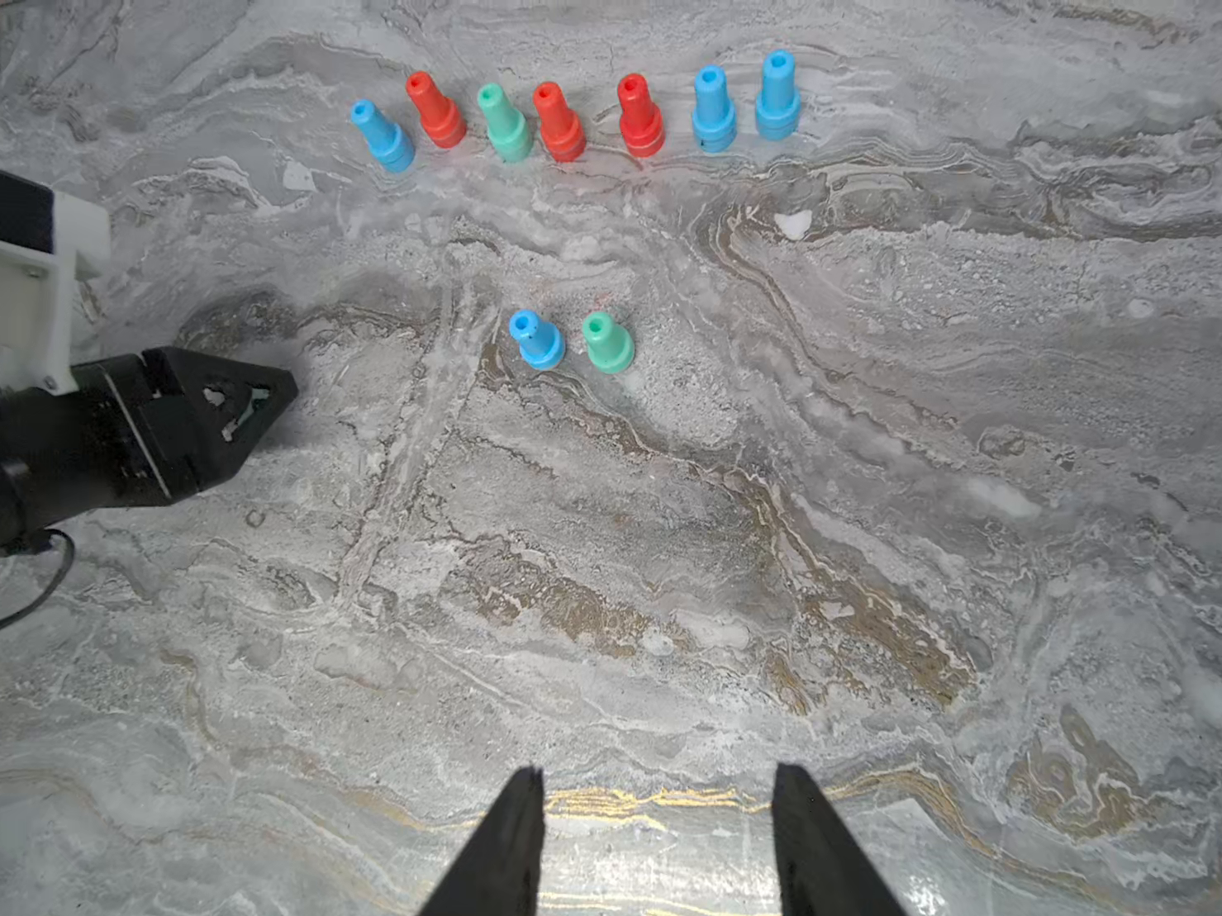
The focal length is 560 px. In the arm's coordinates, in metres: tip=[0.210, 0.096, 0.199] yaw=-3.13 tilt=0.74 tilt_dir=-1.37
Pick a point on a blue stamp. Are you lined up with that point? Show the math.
Blue stamp: at (535, 340)
Going straight down, the gripper lands at: (732, 698)
Gap right in the image ~ -0.103 m
Gap up in the image ~ 0.174 m
Image right, in the arm's axes = (cos(yaw), sin(yaw)) = (cos(-3.13), sin(-3.13)) = (-1.000, -0.012)
Image up, in the arm's axes = (-sin(yaw), cos(yaw)) = (0.012, -1.000)
Move = gap right * image right + gap up * image up = -0.103 * (-1.000, -0.012) + 0.174 * (0.012, -1.000) = (0.105, -0.173) m
Target = tip + move = (0.210, 0.096) + (0.105, -0.173) = (0.315, -0.077) m
Length of the move = sqrt(0.105**2 + (-0.173)**2) = 0.202 m
Lined up (within 0.02 m)? 0.202 >= 0.02, so no
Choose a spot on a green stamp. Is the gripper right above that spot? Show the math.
Green stamp: at (606, 344)
Going straight down, the gripper lands at: (732, 698)
Gap right in the image ~ -0.062 m
Gap up in the image ~ 0.168 m
Image right, in the arm's axes = (cos(yaw), sin(yaw)) = (cos(-3.13), sin(-3.13)) = (-1.000, -0.012)
Image up, in the arm's axes = (-sin(yaw), cos(yaw)) = (0.012, -1.000)
Move = gap right * image right + gap up * image up = -0.062 * (-1.000, -0.012) + 0.168 * (0.012, -1.000) = (0.064, -0.167) m
Target = tip + move = (0.210, 0.096) + (0.064, -0.167) = (0.274, -0.071) m
Length of the move = sqrt(0.064**2 + (-0.167)**2) = 0.179 m
Lined up (within 0.02 m)? 0.179 >= 0.02, so no
